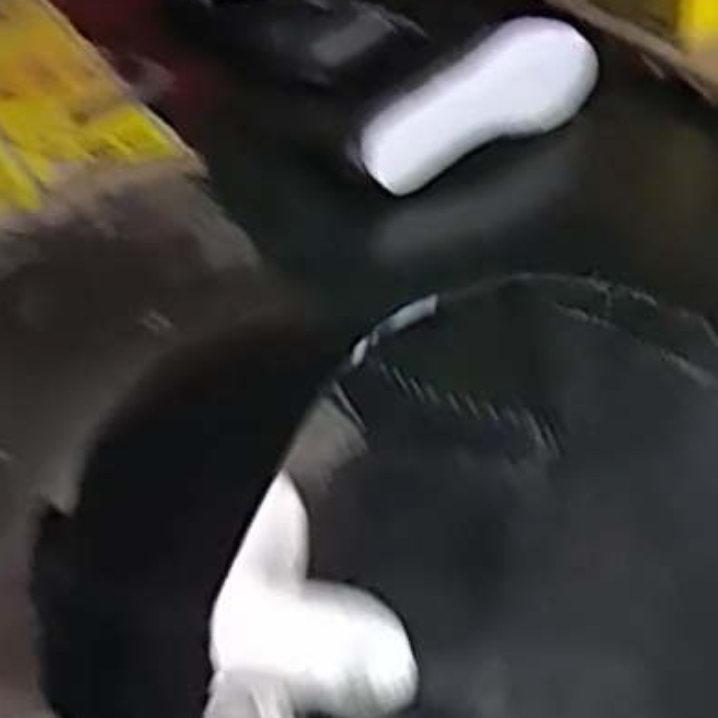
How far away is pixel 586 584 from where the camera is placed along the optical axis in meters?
0.33

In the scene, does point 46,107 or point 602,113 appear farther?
point 602,113

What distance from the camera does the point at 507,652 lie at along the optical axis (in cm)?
33.9

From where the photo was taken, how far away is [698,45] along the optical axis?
1007 mm

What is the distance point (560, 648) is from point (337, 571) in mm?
67

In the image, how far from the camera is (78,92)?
898 mm

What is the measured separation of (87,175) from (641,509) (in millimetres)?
612

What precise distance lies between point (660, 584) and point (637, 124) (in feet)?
2.51

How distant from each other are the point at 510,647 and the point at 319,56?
2.379 ft

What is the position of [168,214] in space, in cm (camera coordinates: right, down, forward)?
(-13.3, -10.2, 79.1)

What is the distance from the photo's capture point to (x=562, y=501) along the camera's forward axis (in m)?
0.33

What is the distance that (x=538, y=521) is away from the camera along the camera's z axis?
331 mm

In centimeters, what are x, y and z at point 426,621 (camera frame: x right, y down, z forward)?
(2.0, 7.5, 34.2)

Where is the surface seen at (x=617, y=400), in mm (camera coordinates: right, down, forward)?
(71, 11, 310)

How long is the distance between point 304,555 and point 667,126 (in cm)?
77.5

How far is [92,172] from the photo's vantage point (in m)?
0.84

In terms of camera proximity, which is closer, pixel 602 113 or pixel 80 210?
pixel 80 210

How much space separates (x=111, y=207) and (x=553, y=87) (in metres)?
0.37

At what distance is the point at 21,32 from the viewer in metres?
0.97

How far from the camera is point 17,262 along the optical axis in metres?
0.77
